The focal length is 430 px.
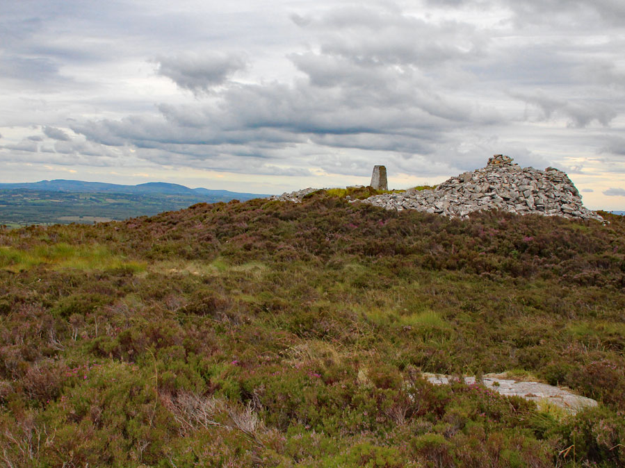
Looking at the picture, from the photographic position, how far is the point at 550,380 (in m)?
6.44

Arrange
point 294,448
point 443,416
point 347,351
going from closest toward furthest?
point 294,448
point 443,416
point 347,351

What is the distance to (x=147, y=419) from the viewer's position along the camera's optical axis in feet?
14.9

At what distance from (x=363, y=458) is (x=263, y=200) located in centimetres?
2460

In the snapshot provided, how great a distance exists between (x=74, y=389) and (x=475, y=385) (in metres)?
4.92

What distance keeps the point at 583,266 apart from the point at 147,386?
14.4 meters

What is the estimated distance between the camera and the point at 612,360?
665 centimetres

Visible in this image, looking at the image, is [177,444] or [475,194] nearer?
[177,444]

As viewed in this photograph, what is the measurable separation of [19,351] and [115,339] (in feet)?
4.27

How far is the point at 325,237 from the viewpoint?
60.6ft

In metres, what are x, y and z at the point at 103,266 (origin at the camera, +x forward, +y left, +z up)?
(13.28, 6.57, -1.04)

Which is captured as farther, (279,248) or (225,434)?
(279,248)

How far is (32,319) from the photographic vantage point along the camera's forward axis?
7.74 metres

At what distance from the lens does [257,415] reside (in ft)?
15.9

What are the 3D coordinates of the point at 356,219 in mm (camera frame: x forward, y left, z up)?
(20166, -1995, 687)

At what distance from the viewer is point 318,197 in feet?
82.8

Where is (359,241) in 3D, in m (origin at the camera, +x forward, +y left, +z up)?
(17.45, -1.86, -0.32)

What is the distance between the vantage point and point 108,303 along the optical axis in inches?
356

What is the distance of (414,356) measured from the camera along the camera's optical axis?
707cm

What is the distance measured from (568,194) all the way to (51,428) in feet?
81.2

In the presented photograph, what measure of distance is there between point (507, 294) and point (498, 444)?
8.91 m

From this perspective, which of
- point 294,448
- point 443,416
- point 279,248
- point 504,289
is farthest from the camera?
point 279,248

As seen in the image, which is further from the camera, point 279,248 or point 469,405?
point 279,248
